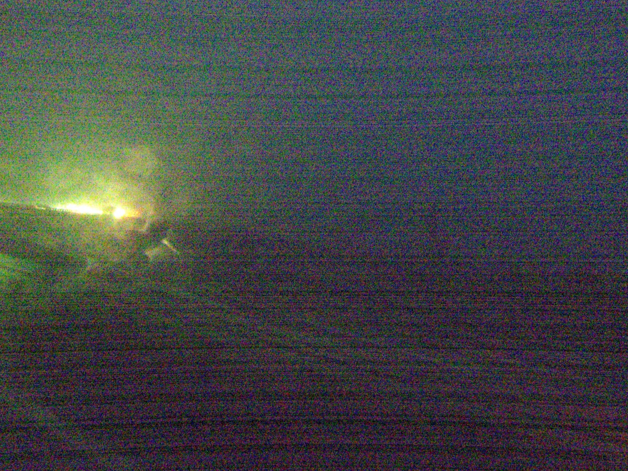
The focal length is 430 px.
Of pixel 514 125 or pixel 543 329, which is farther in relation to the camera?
pixel 543 329

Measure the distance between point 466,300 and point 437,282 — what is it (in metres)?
18.1

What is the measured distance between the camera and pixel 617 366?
42.9 ft

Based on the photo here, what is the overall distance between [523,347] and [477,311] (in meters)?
10.4

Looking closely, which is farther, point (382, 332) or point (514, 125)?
point (382, 332)

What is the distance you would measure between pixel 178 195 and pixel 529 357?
34.5 ft

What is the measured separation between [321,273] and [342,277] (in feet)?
5.97

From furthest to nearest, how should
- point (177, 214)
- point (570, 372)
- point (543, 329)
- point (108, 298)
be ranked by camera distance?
point (543, 329)
point (570, 372)
point (108, 298)
point (177, 214)

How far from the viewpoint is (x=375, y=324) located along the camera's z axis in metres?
12.2

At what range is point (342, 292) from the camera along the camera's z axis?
2066cm

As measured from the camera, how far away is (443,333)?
13223 millimetres

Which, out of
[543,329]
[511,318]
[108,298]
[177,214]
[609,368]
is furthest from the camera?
[511,318]

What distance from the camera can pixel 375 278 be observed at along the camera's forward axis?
37916 millimetres

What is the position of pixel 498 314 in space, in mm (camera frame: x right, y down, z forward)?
(10496, 4351, 24191)

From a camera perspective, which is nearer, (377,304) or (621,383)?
(621,383)

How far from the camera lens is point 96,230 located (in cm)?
1011

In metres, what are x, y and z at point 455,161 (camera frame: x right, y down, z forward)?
(0.50, -0.25, 1.53)

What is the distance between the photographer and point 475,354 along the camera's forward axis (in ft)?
33.5

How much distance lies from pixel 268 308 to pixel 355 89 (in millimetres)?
11912

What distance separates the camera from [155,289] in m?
4.68

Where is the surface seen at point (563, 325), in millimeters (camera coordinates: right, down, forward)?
(13644, 4719, 23181)

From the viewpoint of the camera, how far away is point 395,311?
1752 cm

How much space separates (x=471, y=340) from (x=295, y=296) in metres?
6.88
